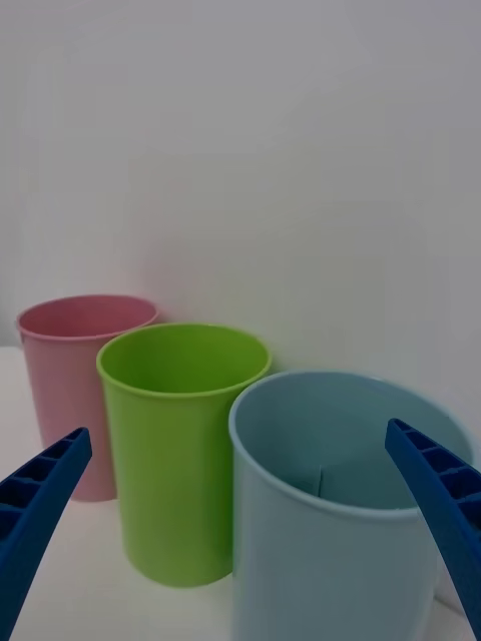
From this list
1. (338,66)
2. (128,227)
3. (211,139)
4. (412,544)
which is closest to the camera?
(412,544)

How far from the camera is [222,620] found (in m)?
0.356

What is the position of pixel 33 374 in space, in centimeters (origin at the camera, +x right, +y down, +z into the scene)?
(-22.9, 5.7, 44.2)

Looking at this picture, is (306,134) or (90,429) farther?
(90,429)

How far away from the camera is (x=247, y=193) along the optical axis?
41.1 centimetres

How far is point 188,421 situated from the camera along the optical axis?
1.032 feet

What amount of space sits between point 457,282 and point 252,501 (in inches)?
8.97

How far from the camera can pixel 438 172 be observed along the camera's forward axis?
0.980 ft

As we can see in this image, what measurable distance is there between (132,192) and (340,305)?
31.6cm

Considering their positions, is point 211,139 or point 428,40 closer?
point 428,40

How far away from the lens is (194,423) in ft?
1.038

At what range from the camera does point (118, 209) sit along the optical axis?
21.52 inches

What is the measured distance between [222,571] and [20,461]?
0.334 m

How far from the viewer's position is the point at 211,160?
427 mm

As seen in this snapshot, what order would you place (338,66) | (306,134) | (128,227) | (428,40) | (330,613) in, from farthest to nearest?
(128,227), (306,134), (338,66), (428,40), (330,613)

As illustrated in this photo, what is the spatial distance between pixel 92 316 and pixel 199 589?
1.174ft

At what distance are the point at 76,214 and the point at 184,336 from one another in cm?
30.9

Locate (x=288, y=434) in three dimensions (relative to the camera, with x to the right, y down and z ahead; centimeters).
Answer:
(4.7, 10.1, 35.8)

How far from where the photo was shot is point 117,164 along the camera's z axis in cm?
52.3

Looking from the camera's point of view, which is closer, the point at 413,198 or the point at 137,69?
the point at 413,198

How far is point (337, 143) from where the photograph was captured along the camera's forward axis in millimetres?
341

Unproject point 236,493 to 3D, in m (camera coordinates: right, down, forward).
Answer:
(0.000, 0.118, 0.272)

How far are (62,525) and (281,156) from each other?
1.537ft
